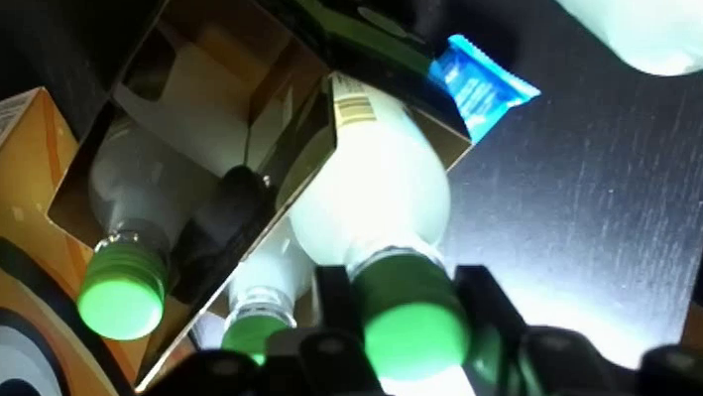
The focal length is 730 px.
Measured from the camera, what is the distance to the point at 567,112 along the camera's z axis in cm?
37.8

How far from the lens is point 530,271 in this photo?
1.404 ft

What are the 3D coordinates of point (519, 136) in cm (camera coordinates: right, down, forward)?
(8.4, -3.1, 38.2)

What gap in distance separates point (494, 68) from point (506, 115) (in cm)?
3.6

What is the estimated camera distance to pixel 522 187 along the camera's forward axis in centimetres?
39.8

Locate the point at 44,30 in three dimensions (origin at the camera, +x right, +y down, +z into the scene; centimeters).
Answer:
(-14.3, -7.8, 32.9)

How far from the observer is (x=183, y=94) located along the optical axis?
25.6 centimetres

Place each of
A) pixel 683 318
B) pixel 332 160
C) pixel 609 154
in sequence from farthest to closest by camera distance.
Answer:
pixel 683 318 → pixel 609 154 → pixel 332 160

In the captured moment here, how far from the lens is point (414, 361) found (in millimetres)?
158

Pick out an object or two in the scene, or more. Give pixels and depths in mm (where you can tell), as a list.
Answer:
- small blue packet (478, 85): 350 mm
- clear bottle (374, 175)

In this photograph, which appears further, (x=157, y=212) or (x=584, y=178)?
(x=584, y=178)

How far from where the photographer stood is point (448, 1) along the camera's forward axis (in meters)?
0.342

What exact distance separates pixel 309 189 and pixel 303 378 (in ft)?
0.333

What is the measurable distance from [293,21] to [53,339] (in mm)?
151

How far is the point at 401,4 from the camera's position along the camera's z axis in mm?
341

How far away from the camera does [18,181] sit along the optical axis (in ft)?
0.940

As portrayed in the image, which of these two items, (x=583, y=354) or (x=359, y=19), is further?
(x=359, y=19)

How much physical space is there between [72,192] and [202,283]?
0.068 metres
